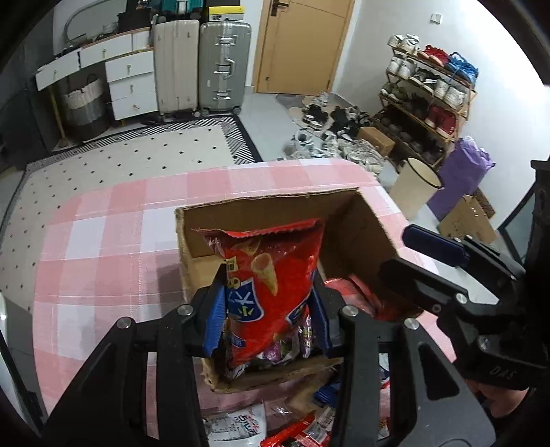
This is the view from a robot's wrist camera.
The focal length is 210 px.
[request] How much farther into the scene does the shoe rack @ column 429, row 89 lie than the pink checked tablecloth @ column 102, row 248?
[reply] 661 mm
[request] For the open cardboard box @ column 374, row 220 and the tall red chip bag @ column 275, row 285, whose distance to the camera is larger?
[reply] the open cardboard box
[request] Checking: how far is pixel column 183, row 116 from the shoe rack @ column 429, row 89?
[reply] 1723 mm
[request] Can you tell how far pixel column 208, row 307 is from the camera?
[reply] 82 mm
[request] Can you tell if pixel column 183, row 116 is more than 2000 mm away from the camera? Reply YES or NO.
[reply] NO
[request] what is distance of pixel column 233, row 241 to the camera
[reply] 97 mm
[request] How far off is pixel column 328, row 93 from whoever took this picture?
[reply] 2176 mm
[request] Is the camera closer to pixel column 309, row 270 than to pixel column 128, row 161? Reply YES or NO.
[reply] YES
